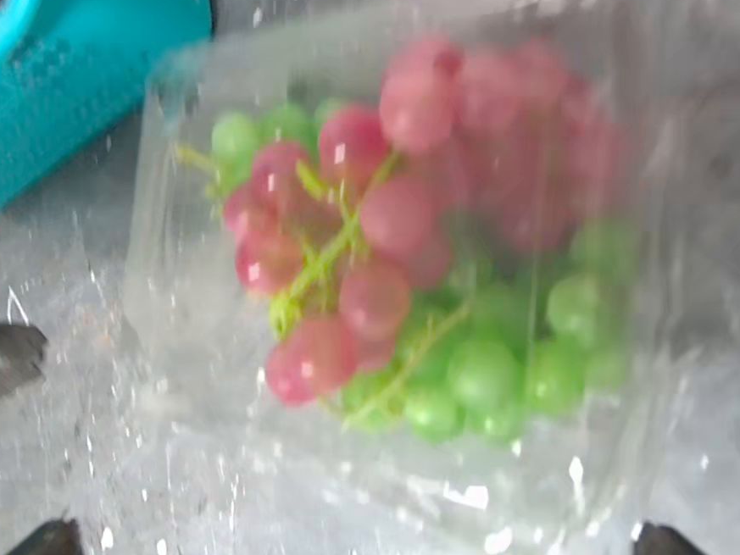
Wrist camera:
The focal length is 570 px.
The surface at (367, 28) is at a depth of 23.3 cm.
The surface at (702, 120) is at a depth of 16.3 cm.
The surface at (58, 265) is at a depth of 37.9 cm.
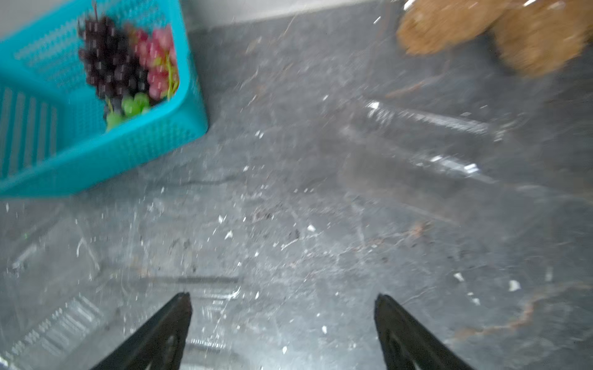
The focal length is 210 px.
The surface at (442, 292) is at a depth of 22.2 cm.
The surface at (325, 34) is at a depth of 33.5 cm.
The surface at (189, 227) is at a depth of 29.8 cm.
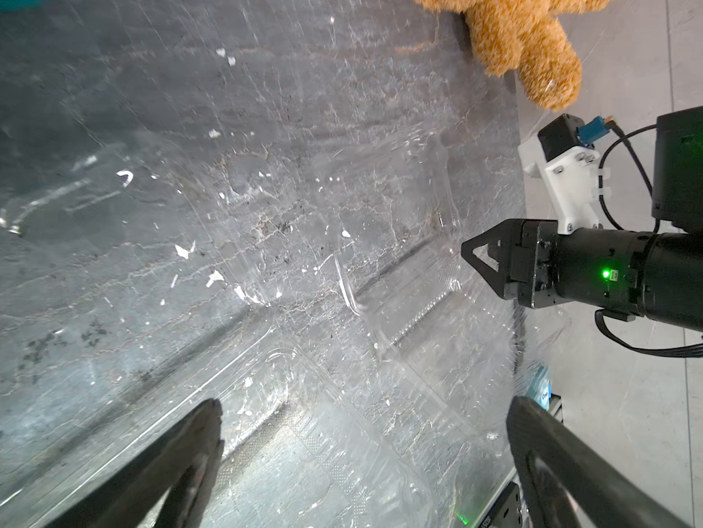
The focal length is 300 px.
The surface at (347, 490) is at a depth of 26.4 cm.
The surface at (103, 190) is at a depth of 16.6 cm.
The surface at (263, 196) is at a depth of 21.7 cm.
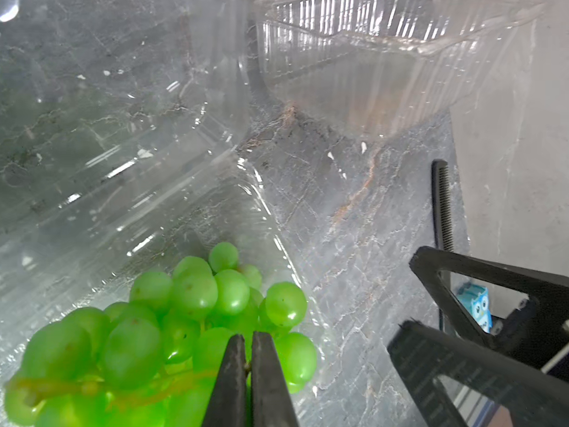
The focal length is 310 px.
The surface at (95, 164) is at a depth of 15.5 cm.
The surface at (248, 327) is at a depth of 15.2 cm.
The surface at (567, 177) is at a depth of 41.4 cm.
